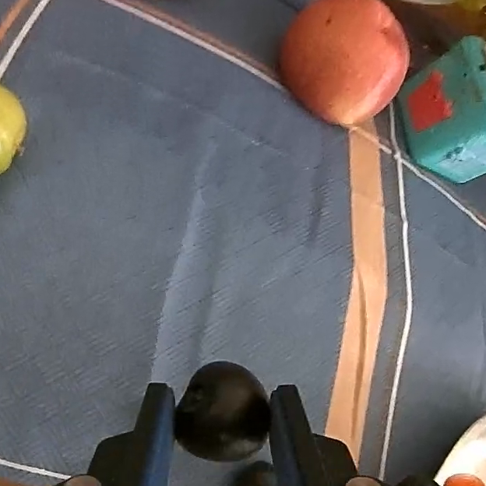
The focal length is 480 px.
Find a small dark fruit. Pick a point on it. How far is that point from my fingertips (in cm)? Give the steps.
Where the fingertips would meet: pixel (214, 394), depth ≈ 13.1 cm
Small dark fruit: pixel (223, 417), depth ≈ 11.5 cm
Forward = object depth - fingertip depth = 11.5 - 13.1 = -1.6 cm
Right of the fingertips ≈ 0.2 cm
Down from the fingertips ≈ 0.2 cm
Straight-line distance = √(forward² + right² + down²) = √((-1.6)² + 0.2² + 0.2²) = 1.6 cm
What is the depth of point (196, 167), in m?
0.21
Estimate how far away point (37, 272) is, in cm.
16.9
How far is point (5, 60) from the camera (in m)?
0.18
